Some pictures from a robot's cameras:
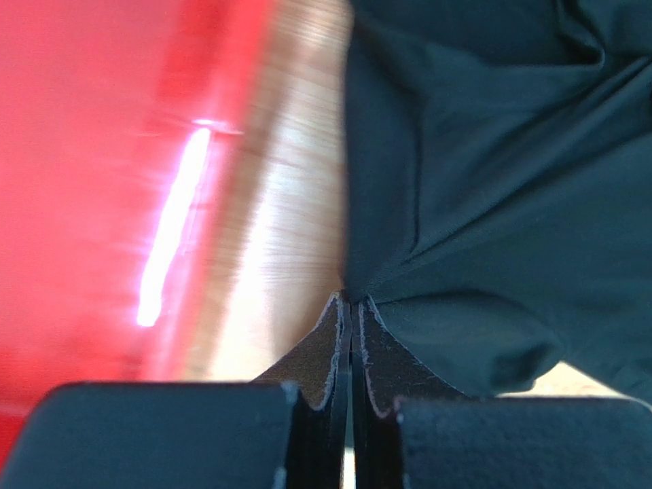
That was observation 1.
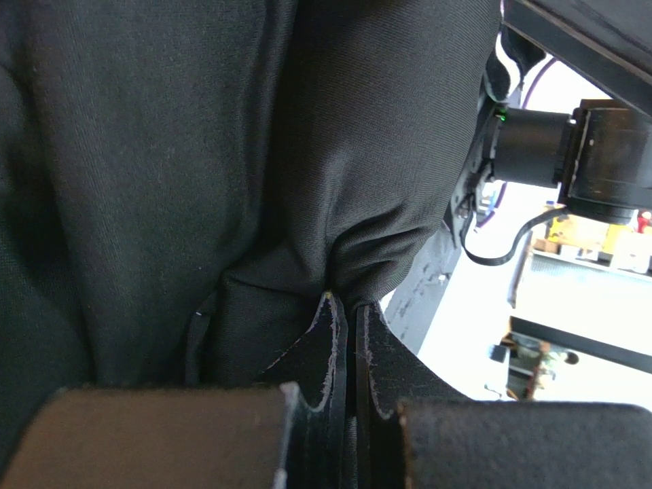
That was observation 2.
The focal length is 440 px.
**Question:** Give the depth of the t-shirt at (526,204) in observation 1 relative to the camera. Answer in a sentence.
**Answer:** Its depth is about 0.252 m.

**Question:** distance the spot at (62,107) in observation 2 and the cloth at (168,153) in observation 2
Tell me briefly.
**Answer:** Around 0.025 m.

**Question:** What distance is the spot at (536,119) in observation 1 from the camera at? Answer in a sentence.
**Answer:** The camera is 0.246 m from the spot at (536,119) in observation 1.

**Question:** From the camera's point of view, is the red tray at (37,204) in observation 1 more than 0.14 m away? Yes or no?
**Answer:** yes

